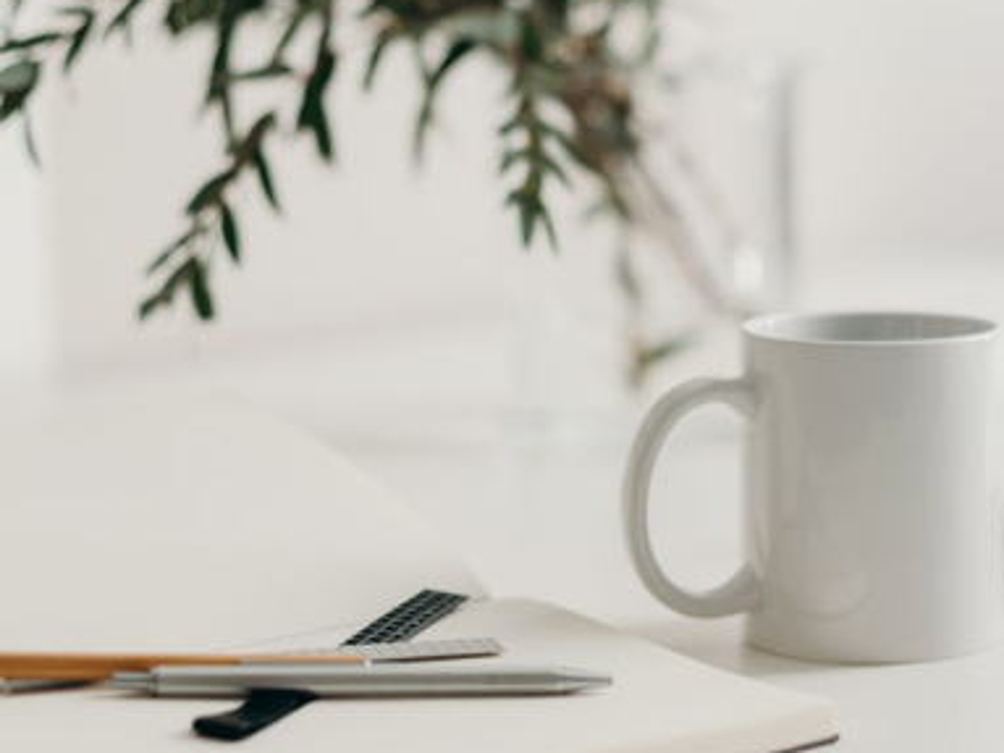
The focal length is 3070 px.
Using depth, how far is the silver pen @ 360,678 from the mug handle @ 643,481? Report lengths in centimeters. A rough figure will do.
~13 cm
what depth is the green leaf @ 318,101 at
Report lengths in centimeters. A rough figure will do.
The camera is 108 cm from the green leaf @ 318,101.
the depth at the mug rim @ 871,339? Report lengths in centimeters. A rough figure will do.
Maybe 99 cm.
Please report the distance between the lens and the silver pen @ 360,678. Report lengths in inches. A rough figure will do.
33 in.
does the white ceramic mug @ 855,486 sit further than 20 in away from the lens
yes
